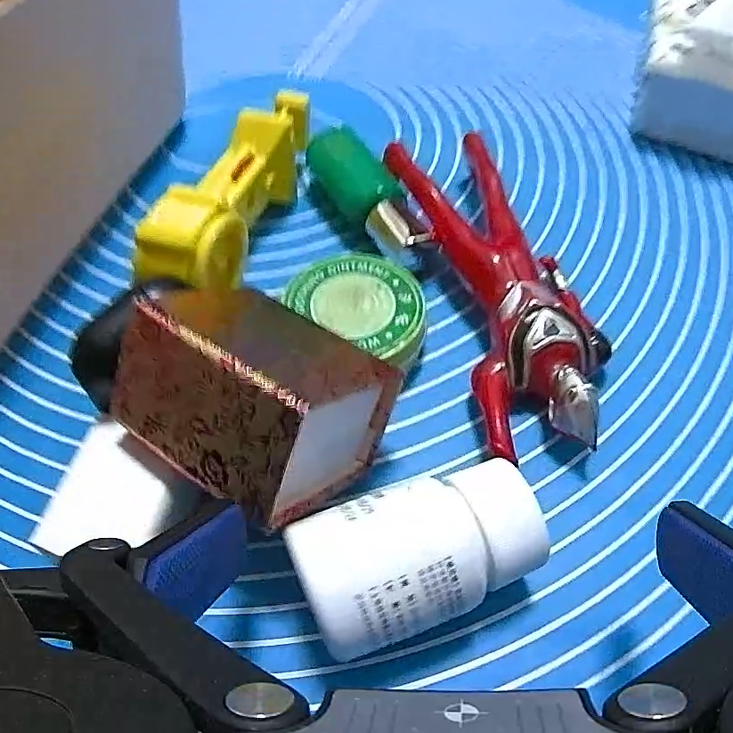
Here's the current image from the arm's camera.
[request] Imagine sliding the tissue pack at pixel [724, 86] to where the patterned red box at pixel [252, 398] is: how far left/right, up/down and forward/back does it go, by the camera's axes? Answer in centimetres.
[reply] left 17.2, down 13.9 and back 14.6
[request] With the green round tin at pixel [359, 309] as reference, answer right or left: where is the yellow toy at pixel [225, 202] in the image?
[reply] left
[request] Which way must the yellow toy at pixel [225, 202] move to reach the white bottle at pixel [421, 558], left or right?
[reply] right
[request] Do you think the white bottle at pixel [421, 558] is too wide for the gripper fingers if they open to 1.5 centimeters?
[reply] yes
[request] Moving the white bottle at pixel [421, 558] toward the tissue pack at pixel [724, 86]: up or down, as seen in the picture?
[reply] up
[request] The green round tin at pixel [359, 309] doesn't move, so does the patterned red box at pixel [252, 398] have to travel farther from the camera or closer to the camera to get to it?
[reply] farther
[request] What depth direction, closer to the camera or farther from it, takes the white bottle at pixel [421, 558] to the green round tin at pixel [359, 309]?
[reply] farther
